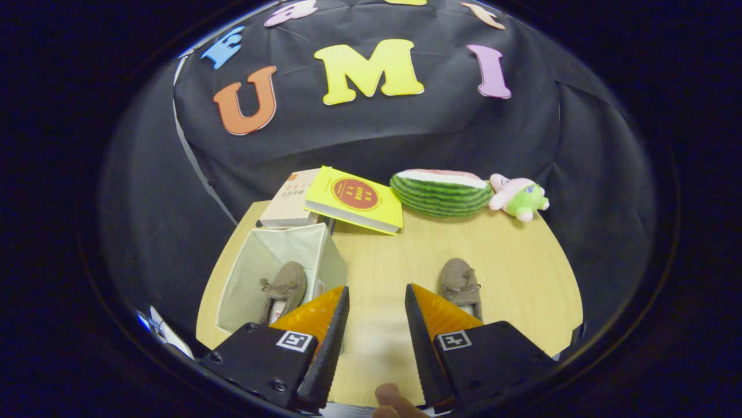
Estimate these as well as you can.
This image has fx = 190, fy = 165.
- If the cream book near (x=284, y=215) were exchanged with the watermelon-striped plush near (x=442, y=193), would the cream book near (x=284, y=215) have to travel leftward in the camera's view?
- No.
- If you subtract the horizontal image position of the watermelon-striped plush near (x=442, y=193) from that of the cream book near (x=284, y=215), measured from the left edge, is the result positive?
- No.
